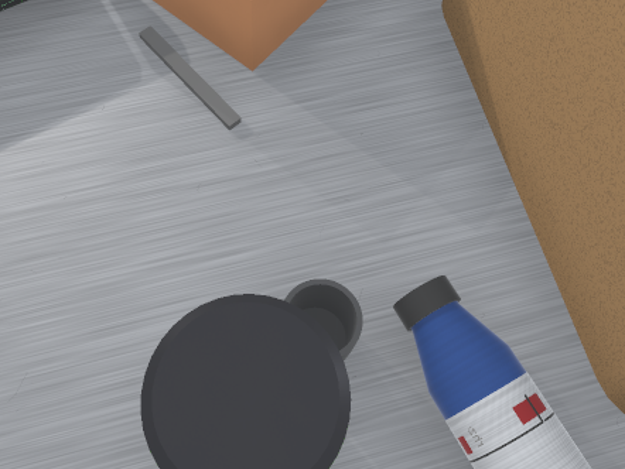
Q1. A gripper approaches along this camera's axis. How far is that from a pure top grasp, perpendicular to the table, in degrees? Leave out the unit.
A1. 22

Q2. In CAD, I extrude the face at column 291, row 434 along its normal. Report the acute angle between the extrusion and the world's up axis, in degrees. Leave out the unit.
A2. 0

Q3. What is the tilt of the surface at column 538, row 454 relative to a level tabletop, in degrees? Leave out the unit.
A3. 5

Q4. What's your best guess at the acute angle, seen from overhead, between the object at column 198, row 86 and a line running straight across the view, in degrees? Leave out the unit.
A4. 48

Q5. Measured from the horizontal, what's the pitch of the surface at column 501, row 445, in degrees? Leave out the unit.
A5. 35

